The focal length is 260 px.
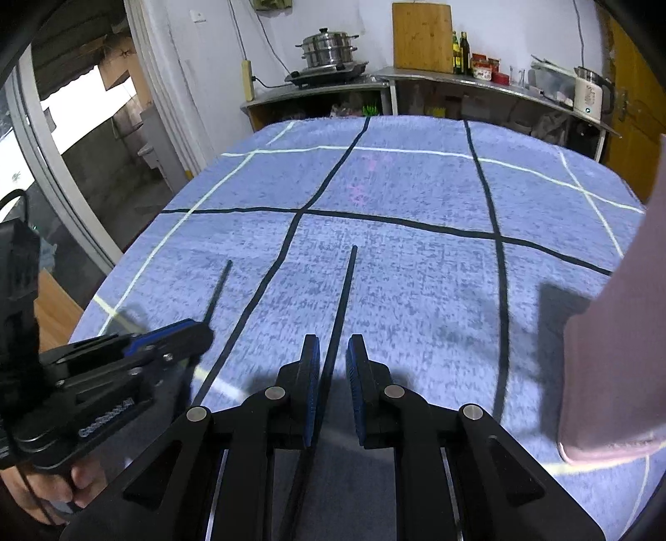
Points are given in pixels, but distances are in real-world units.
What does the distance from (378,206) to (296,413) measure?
0.18 m

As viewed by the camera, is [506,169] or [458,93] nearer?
[506,169]

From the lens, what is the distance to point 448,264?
0.16 meters

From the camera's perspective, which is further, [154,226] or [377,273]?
[154,226]

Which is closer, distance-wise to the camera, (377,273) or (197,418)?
(197,418)

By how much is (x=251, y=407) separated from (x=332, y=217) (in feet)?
0.57

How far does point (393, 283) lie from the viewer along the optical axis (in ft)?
0.52

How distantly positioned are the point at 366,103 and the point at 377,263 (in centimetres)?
107.1

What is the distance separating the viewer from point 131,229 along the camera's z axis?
5.929 feet

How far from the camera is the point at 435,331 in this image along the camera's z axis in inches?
5.26

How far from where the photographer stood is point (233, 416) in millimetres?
69

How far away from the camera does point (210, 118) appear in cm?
89.8

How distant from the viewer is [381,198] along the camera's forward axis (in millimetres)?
218

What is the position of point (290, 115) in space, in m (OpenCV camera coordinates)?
(-0.216, -0.877, 1.147)

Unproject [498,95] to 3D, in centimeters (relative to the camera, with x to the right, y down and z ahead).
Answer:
(85.4, -94.2, 83.2)

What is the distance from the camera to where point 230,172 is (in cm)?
32.6

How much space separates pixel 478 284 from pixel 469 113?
4.364ft

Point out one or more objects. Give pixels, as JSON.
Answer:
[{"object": "white kettle", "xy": [587, 96]}, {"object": "pink utensil holder", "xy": [616, 333]}, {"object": "steel steamer pot", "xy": [329, 47]}, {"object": "wooden cutting board", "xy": [422, 35]}]
